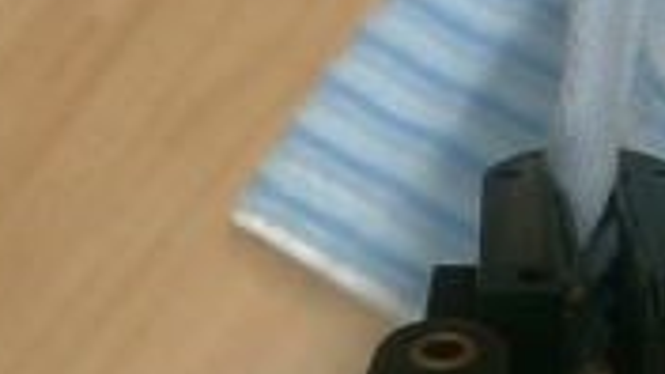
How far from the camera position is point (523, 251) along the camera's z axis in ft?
0.283

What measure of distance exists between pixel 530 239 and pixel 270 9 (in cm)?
22.7

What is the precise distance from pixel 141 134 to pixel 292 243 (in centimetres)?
7.2

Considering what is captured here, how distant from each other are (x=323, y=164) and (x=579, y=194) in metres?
0.170

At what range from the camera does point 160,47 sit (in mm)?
311

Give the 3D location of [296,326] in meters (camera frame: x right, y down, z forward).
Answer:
(-0.010, 0.042, 0.255)

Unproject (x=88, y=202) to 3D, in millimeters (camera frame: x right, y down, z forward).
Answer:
(-79, 5, 297)

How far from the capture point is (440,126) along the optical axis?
258 mm

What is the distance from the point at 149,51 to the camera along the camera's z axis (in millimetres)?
312

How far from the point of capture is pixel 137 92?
1.006 feet

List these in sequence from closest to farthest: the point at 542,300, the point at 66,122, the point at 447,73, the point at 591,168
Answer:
1. the point at 542,300
2. the point at 591,168
3. the point at 447,73
4. the point at 66,122

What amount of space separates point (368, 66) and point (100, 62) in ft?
0.335

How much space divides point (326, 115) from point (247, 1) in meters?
0.058

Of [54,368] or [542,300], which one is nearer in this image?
[542,300]

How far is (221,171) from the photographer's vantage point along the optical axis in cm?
28.3

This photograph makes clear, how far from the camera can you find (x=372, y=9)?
0.935ft

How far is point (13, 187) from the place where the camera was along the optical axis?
12.23 inches

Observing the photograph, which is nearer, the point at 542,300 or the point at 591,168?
the point at 542,300

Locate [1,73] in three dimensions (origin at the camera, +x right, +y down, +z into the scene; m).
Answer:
(-0.118, -0.041, 0.332)

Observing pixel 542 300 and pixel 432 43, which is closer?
pixel 542 300

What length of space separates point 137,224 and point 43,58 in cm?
8.3

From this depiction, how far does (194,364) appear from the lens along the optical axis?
262 millimetres

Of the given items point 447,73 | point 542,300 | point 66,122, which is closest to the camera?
point 542,300
